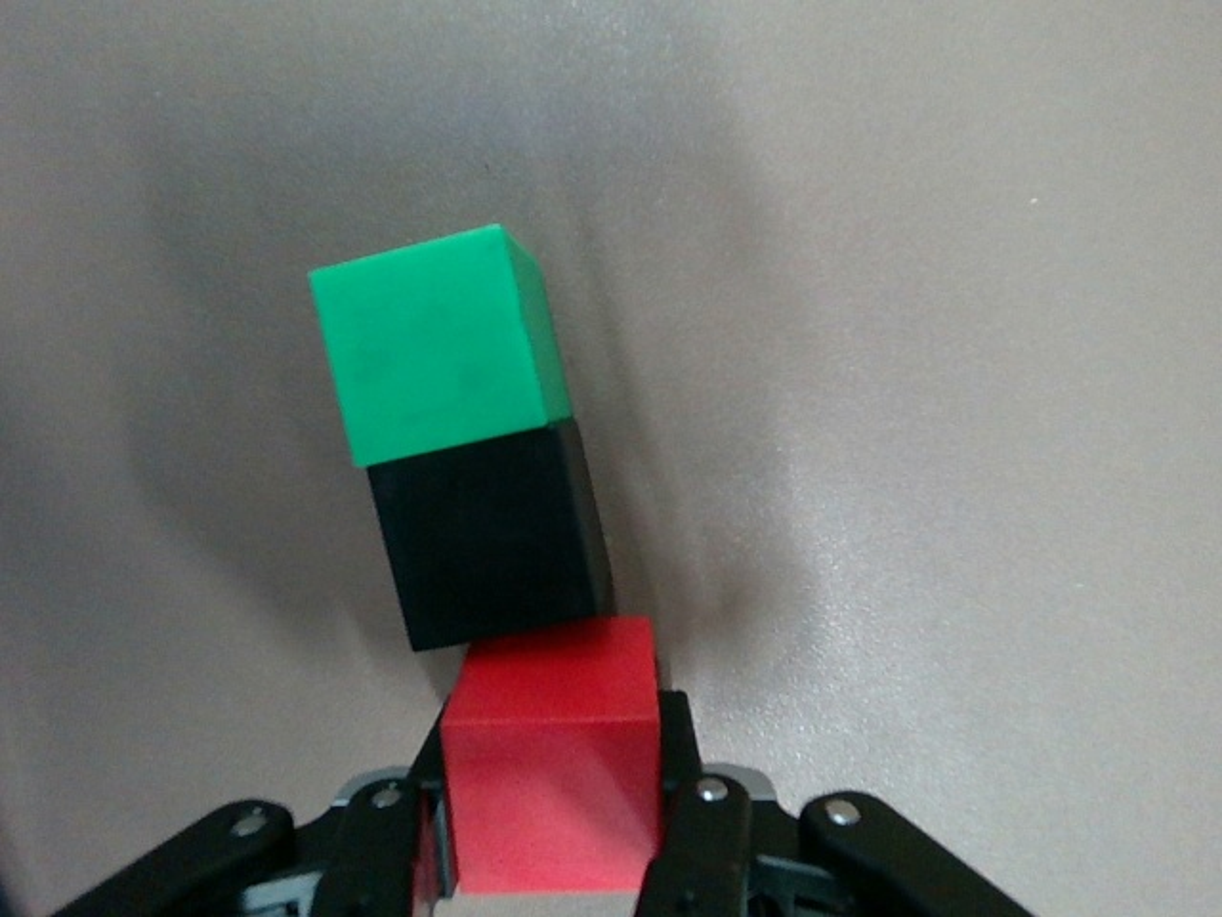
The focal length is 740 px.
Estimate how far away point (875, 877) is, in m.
0.094
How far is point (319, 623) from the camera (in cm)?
16.7
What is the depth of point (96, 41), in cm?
15.8
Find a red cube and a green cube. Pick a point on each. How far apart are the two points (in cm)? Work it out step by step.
Red cube: at (548, 725), depth ≈ 11.8 cm
Green cube: at (443, 354), depth ≈ 12.5 cm
Gap in the image plane ≈ 6.3 cm
Depth gap = 12.5 - 11.8 = 0.7 cm
Total distance = √(gap in the image plane² + depth gap²) = √(6.3² + 0.7²) = 6.3 cm
